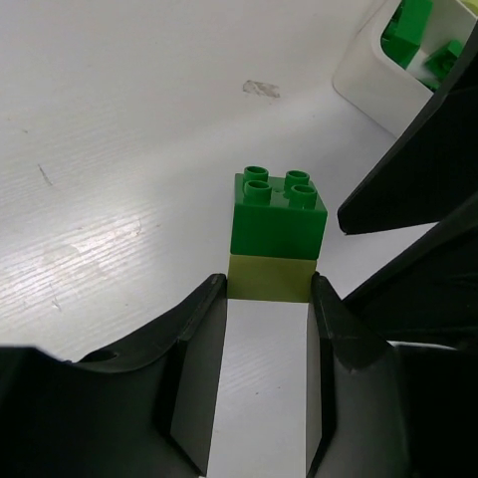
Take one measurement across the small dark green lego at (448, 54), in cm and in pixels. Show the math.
Physical size ≈ 3.3 cm
Endpoints: (432, 72), (460, 42)
Apparent size = √((460 - 432)² + (72 - 42)²) = 41 px
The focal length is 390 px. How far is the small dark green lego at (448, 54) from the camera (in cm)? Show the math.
Distance = focal length × physical size / apparent size = 390 × 3.3 / 41 = 31.4 cm
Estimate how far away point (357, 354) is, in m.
0.076
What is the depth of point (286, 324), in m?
0.329
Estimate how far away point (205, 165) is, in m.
0.305
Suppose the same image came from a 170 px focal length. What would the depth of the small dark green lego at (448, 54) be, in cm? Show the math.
Distance = focal length × physical size / apparent size = 170 × 3.3 / 41 = 13.7 cm
